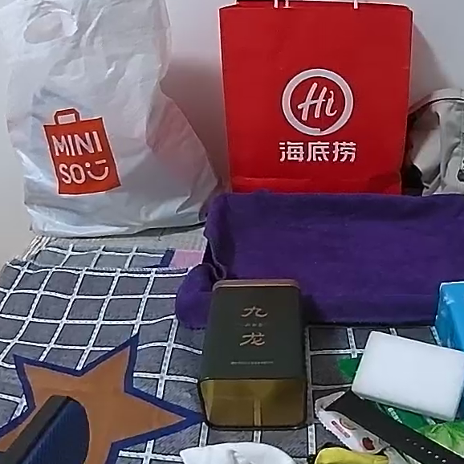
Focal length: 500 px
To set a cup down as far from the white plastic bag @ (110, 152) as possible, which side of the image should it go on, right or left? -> right
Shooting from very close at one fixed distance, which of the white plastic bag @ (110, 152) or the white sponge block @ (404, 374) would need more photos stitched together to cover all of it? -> the white plastic bag
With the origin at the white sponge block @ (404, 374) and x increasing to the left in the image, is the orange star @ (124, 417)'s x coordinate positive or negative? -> positive
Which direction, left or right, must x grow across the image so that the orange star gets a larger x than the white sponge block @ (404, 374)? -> left
